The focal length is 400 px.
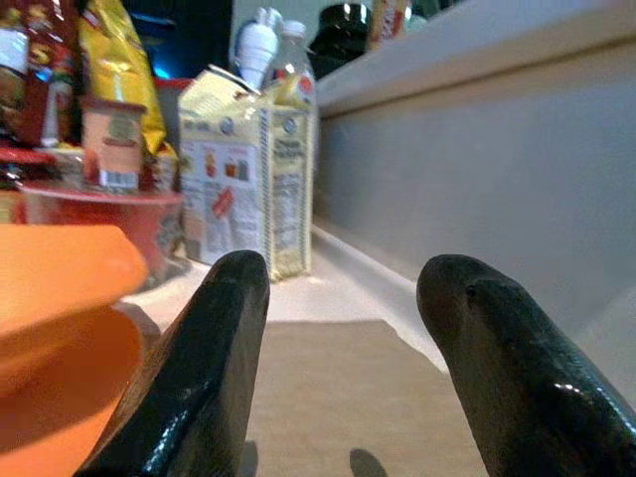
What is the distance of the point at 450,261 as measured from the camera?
9.1 centimetres

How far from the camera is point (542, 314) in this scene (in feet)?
0.227

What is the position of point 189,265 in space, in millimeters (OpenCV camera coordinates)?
(-140, 34, 433)

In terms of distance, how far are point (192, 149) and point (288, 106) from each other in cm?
11.5

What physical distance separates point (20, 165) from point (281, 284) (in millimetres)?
270

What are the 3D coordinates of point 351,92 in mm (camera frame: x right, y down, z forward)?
(35, -151, 427)

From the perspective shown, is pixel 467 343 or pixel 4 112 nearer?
pixel 467 343

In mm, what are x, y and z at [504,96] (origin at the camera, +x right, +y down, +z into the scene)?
(116, -86, 250)

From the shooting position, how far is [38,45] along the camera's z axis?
0.395m

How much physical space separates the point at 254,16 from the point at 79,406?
637 millimetres

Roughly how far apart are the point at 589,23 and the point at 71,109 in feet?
1.530

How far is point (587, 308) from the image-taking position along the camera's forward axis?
0.632 ft

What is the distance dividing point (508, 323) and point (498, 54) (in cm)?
21.7

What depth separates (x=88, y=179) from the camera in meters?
0.349

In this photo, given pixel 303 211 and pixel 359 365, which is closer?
pixel 359 365

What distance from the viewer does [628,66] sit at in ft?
0.591

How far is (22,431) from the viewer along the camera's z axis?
5.99 inches

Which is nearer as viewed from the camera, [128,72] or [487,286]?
[487,286]

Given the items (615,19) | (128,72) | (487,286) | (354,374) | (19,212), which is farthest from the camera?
(128,72)

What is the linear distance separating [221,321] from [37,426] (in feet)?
0.470

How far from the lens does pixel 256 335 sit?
0.084 m

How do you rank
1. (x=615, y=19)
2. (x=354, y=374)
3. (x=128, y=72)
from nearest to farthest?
(x=615, y=19), (x=354, y=374), (x=128, y=72)

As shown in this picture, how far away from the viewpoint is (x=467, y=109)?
283 millimetres
